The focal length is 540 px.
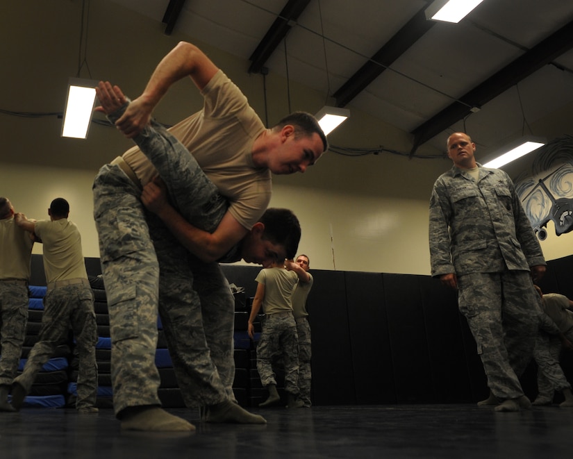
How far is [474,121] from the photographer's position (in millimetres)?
7828

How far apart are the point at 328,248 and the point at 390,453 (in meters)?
6.95

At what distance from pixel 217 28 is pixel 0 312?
5.16 meters

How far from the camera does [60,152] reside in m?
6.71

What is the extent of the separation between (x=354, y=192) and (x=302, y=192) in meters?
0.87

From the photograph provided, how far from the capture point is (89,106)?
18.2 ft

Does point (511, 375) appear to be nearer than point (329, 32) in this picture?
Yes

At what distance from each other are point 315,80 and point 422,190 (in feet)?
8.08

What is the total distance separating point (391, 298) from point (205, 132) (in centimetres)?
589

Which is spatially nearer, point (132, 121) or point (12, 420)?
point (132, 121)

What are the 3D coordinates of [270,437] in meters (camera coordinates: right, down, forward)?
(-0.03, 0.43, 1.12)

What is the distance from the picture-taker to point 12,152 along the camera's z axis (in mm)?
6484

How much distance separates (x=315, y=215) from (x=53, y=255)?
4.58m

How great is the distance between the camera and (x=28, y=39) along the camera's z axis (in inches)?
270

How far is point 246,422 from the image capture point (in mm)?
1561

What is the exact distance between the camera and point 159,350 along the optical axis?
17.6 ft

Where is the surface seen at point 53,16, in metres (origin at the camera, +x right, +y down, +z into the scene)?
(-3.03, -2.78, 7.02)

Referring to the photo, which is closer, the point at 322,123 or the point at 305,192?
the point at 322,123

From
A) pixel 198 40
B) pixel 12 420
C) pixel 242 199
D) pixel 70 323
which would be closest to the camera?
pixel 242 199

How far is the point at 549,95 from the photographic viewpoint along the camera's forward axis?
7.10 metres

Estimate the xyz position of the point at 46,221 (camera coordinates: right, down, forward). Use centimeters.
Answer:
(-170, -6, 380)

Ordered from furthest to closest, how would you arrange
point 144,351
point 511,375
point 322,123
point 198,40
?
point 198,40 → point 322,123 → point 511,375 → point 144,351

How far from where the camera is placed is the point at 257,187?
5.29 ft
